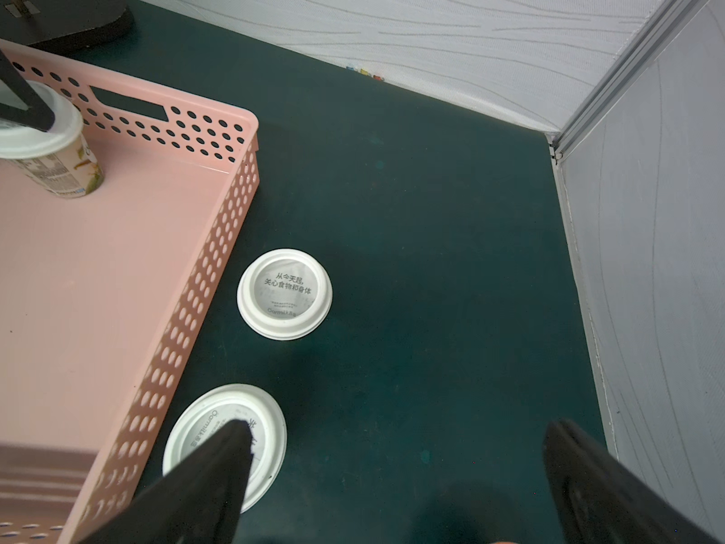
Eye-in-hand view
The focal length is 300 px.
Find the distance between point (553, 33) and the camera. (Unit: inches) Roughly is fine. Return JSON.
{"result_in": 16}

Tell me how far into the scene point (123, 434) sits, measured from the camera. (Unit: inches) Roughly is fine. Return JSON.
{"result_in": 8}

How far does point (463, 182) lie from the point of view of this shot? (Unit: inches) Roughly is fine. Return JSON.
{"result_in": 18}

Where along the depth axis is point (47, 142), counting from the camera? (Unit: inches) Roughly is fine. Return JSON.
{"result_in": 11}

Figure out whether point (90, 363) or point (400, 269) is nearer the camera. Return JSON.
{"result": "point (90, 363)"}

Estimate the real-world distance between point (90, 363) and point (395, 316). (Unit: inches) Roughly is fine. Return JSON.
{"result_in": 11}

What's the depth of point (395, 316) in this frame? (Unit: inches) Roughly is fine. Return JSON.
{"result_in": 14}

Point (463, 182) and point (47, 142): distance? (Unit: inches) Roughly is fine. Return JSON.
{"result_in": 18}

